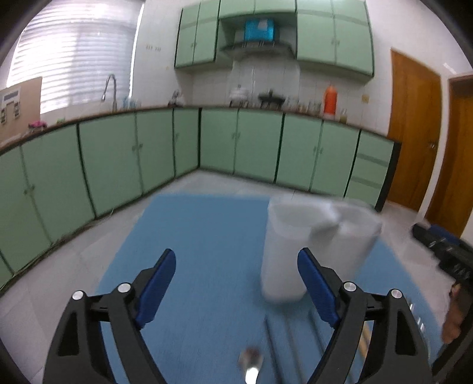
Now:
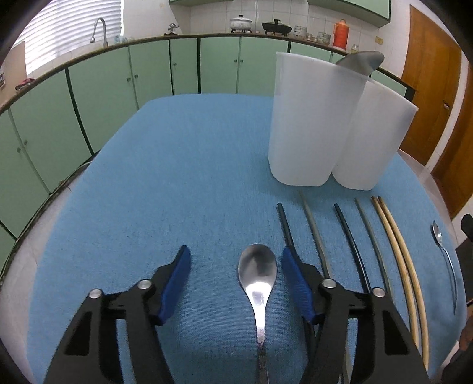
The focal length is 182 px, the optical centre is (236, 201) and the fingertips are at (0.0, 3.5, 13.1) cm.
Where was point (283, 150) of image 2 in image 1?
[270, 278]
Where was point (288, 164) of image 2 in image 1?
[274, 287]
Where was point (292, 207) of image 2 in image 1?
[277, 319]
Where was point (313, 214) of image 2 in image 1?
[293, 325]
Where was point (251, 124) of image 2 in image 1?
[247, 238]
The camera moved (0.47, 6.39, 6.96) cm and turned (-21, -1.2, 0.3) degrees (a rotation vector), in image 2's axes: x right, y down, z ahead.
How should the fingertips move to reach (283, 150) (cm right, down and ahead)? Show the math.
Same point in image 1: (270, 278)
Lens distortion: too large to triangulate
Depth ≈ 15.3 cm
Right of the camera ≈ 4.1 cm
Down from the camera ≈ -4.5 cm
Offset = (right, down, depth) − fingertips = (4.1, -4.5, 15.3) − (0.0, 3.5, 13.1) = (4.1, -8.0, 2.2) cm
Between the fingers? no
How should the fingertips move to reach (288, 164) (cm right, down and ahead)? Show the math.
Same point in image 1: (274, 287)
Lens distortion: too large to triangulate
Depth ≈ 15.9 cm
Right of the camera ≈ 4.7 cm
Down from the camera ≈ -3.3 cm
Offset = (right, down, depth) − fingertips = (4.7, -3.3, 15.9) − (0.0, 3.5, 13.1) = (4.7, -6.8, 2.8) cm
Between the fingers? no
